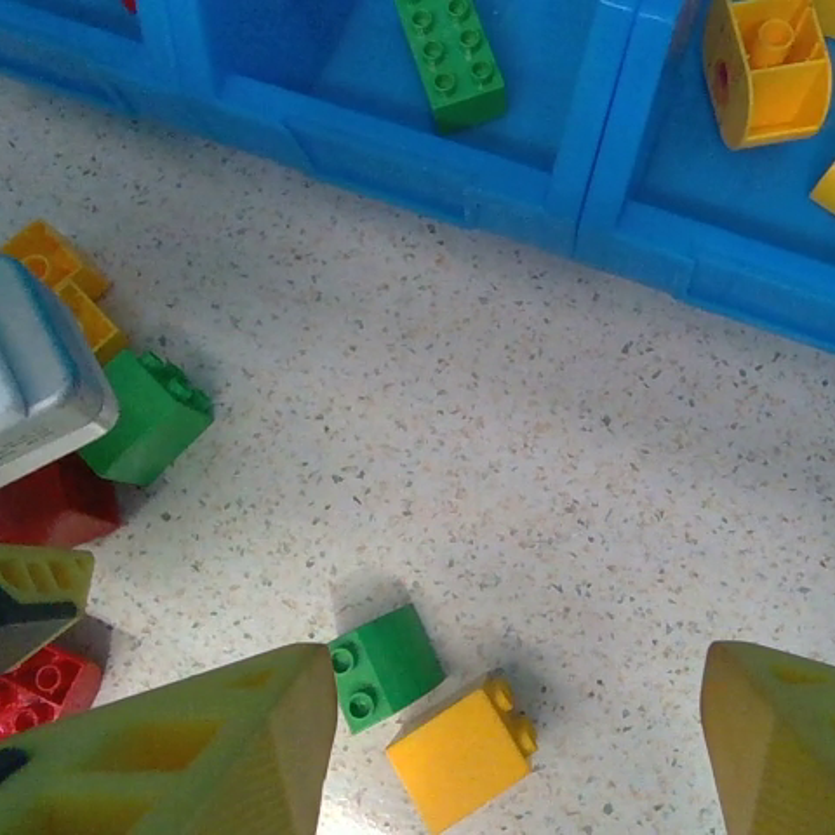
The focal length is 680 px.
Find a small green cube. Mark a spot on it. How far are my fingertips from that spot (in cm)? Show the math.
Where the fingertips would meet: at (517, 677), depth ≈ 9.3 cm
Small green cube: at (383, 665), depth ≈ 23.2 cm
Ahead = object depth - fingertip depth = 23.2 - 9.3 = 13.9 cm
Right of the fingertips ≈ -4.4 cm
Down from the fingertips ≈ 4.8 cm
Straight-line distance = √(ahead² + right² + down²) = √(13.9² + (-4.4)² + 4.8²) = 15.3 cm
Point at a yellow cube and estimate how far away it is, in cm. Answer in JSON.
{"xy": [461, 752], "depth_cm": 22.3}
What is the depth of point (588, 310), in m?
0.28
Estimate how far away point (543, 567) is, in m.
0.26
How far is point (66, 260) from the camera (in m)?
0.28
